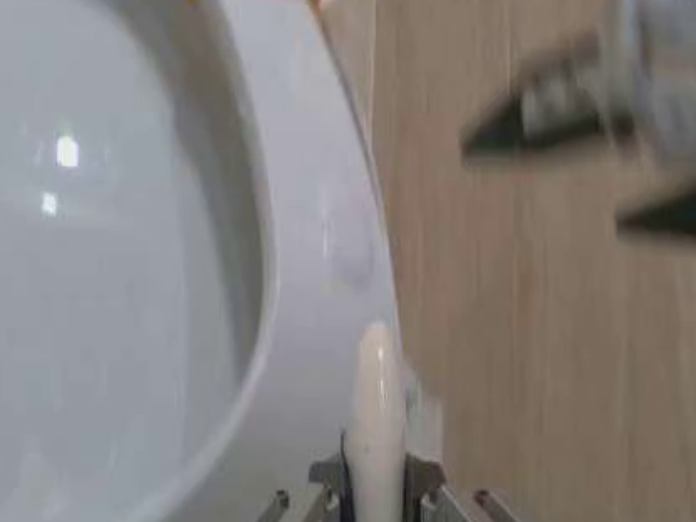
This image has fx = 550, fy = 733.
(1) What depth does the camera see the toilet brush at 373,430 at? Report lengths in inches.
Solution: 7.0 in
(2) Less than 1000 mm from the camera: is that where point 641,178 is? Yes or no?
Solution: yes
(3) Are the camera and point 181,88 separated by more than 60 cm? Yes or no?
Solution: no
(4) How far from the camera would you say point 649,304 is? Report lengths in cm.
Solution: 51.1 cm
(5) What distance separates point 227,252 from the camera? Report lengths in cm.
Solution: 33.3 cm
